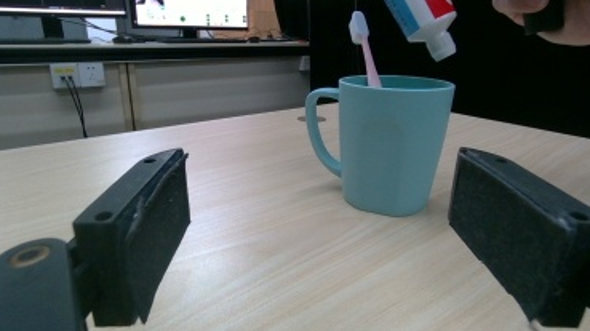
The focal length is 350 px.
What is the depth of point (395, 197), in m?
0.264
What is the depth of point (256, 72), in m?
1.682
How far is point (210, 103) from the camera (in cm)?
158.6
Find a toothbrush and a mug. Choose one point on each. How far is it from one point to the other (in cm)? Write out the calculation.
Toothbrush: at (358, 27), depth ≈ 32.1 cm
Mug: at (389, 146), depth ≈ 25.0 cm
Offset in the image plane ≈ 11.0 cm
Depth offset = 32.1 - 25.0 = 7.1 cm
Distance = √(offset in the image plane² + depth offset²) = √(11.0² + 7.1²) = 13.1 cm
